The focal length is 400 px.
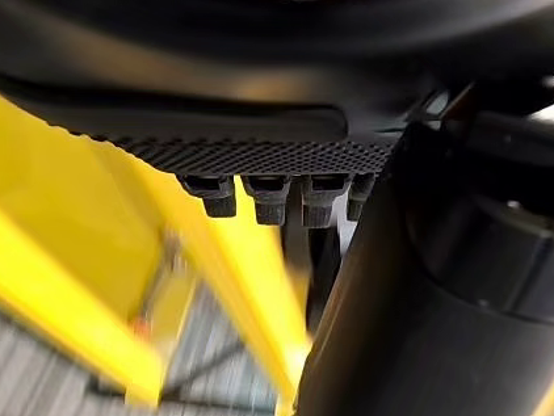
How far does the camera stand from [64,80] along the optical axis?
5.8 centimetres

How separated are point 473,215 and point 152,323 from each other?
952 mm

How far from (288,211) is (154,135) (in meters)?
0.153

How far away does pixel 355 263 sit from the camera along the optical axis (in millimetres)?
67

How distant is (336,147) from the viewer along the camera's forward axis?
3.06 inches

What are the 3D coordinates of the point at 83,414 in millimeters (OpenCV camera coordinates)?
(-472, 506, 966)

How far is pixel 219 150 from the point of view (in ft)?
0.270

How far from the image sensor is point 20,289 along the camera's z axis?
62.0 cm

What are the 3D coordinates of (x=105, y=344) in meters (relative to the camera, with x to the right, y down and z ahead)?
(-0.329, 0.266, 0.775)

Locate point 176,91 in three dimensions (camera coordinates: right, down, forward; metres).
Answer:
(-0.013, -0.016, 0.057)

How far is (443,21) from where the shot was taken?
45 millimetres

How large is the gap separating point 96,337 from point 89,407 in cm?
36.8

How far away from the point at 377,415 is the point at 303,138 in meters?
0.046

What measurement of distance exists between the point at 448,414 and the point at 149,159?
0.074 metres

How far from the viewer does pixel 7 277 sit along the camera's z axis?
603 mm

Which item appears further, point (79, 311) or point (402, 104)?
point (79, 311)

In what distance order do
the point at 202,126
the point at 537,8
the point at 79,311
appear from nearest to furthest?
the point at 537,8 → the point at 202,126 → the point at 79,311

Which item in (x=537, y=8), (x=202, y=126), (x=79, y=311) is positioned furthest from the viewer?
(x=79, y=311)

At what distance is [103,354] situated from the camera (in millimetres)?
765

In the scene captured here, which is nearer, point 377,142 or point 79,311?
point 377,142

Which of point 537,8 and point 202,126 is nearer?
point 537,8

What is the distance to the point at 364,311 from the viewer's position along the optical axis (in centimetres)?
6.2

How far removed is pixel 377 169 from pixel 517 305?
4.6cm
